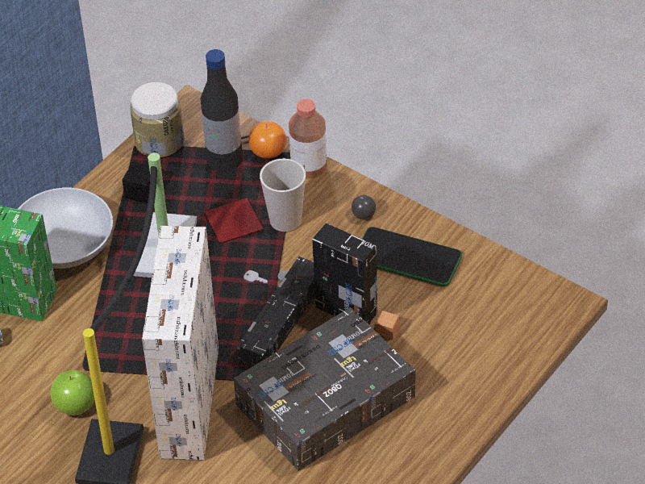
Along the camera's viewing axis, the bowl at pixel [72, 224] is 11 feet out.
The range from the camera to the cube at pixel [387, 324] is 11 feet.
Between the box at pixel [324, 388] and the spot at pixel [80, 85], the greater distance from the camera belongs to the spot at pixel [80, 85].
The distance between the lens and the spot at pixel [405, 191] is 15 feet.
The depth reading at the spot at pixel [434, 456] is 10 feet.
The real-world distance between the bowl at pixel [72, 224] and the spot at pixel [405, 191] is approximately 4 feet.
